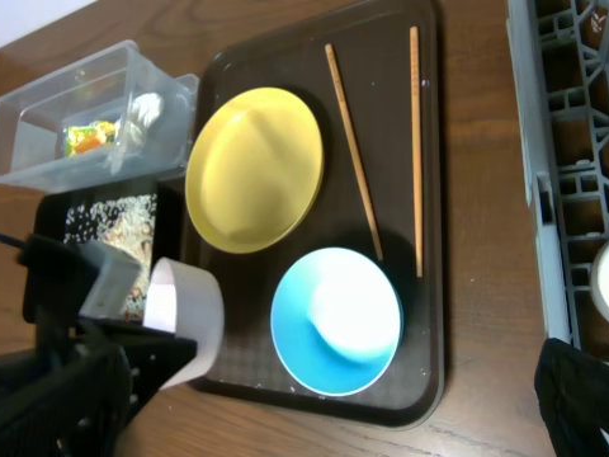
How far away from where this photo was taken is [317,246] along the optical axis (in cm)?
40.8

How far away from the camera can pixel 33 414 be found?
0.235 feet

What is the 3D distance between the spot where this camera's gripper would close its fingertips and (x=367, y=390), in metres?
0.291

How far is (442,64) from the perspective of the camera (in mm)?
371

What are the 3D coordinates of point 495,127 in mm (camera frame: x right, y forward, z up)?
(161, 338, 85)

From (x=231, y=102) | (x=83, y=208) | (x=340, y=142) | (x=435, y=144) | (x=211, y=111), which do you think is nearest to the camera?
(x=435, y=144)

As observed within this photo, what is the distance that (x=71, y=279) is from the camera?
258mm

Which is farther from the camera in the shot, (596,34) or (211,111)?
(211,111)

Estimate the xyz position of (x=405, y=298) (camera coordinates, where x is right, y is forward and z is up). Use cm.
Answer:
(8.8, 35.4, -6.1)

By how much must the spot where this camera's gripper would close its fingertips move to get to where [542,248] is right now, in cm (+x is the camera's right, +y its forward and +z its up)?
(12.9, 12.8, 2.3)

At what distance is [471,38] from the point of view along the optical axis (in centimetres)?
36.0

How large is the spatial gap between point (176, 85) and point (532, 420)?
51.6 cm

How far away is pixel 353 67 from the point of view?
1.369 ft

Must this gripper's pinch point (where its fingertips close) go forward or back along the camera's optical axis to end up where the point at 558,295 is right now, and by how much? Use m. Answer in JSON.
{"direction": "forward", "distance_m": 0.124}

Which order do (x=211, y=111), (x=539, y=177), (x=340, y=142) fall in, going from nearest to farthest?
(x=539, y=177), (x=340, y=142), (x=211, y=111)

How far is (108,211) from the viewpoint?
0.595 m

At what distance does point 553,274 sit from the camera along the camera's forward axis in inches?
8.69

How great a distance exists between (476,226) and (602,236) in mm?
88

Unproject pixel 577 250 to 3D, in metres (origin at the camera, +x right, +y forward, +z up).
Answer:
(0.195, 0.283, -0.016)

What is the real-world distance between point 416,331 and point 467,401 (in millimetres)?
65

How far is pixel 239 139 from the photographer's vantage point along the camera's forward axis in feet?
1.574

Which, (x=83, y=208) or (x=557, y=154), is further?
(x=83, y=208)

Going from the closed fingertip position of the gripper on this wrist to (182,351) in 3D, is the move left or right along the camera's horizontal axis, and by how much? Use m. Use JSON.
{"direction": "left", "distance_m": 0.100}

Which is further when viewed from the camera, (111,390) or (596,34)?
(596,34)

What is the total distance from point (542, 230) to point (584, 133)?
0.411ft

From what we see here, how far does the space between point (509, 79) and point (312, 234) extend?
0.735 ft

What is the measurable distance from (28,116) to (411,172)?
0.591 m
